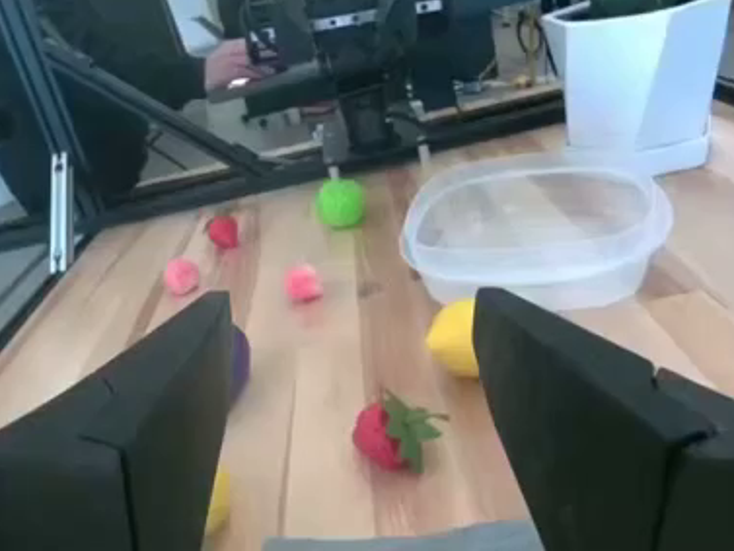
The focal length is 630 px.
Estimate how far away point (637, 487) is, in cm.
6.4
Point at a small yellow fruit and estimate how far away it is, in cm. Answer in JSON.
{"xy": [450, 337], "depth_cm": 35.0}
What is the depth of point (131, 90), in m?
0.762
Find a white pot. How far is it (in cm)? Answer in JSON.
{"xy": [635, 61], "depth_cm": 50.2}
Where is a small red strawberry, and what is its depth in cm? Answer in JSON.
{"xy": [224, 228], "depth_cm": 63.8}
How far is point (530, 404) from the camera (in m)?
0.085
